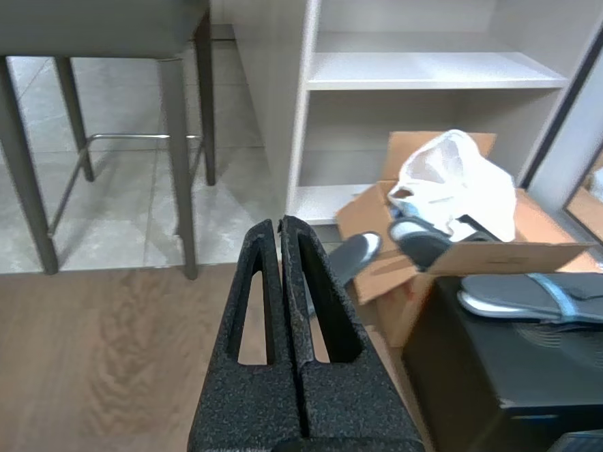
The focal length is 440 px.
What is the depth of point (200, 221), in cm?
125.7
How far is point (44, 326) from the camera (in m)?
0.96
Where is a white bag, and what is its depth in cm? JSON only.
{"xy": [452, 185], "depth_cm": 93.0}
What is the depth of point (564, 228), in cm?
93.2
